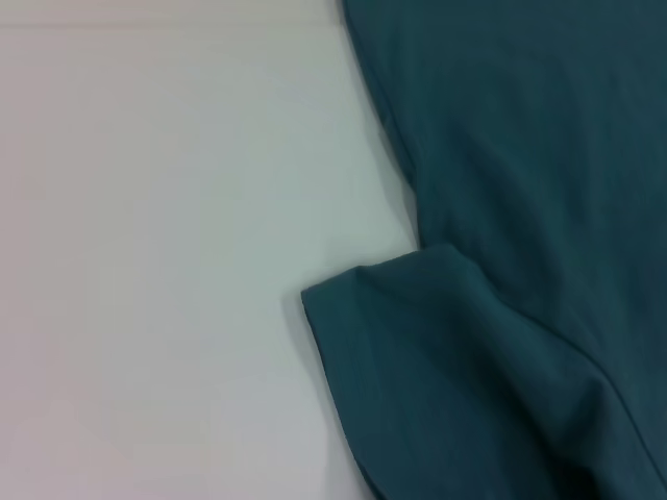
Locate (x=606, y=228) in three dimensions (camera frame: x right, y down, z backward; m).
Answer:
(0.110, -0.010, -0.252)

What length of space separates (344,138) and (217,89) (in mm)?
57

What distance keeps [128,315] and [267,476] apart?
0.068m

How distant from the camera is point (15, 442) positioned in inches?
7.18

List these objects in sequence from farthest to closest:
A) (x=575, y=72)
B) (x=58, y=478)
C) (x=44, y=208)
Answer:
(x=575, y=72) > (x=44, y=208) > (x=58, y=478)

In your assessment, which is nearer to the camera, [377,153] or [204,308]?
[204,308]

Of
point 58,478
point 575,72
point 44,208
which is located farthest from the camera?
point 575,72

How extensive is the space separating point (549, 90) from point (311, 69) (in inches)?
4.29

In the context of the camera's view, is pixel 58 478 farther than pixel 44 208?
No

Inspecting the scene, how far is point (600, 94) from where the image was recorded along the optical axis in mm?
297

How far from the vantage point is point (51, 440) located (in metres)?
0.184

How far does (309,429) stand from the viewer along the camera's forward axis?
0.197 m

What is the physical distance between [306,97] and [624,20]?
18.2 cm

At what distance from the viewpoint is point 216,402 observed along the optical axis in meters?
0.197

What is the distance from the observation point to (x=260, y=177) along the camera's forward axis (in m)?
0.245

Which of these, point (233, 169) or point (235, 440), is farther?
point (233, 169)

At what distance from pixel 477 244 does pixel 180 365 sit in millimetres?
115

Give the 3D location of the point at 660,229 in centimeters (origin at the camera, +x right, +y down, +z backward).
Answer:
(13.4, -1.0, -25.8)

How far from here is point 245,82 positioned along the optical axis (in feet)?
0.884

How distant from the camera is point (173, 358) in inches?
7.95

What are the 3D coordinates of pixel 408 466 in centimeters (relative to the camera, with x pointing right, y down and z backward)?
(2.5, 6.6, -19.7)

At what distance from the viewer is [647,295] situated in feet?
0.784
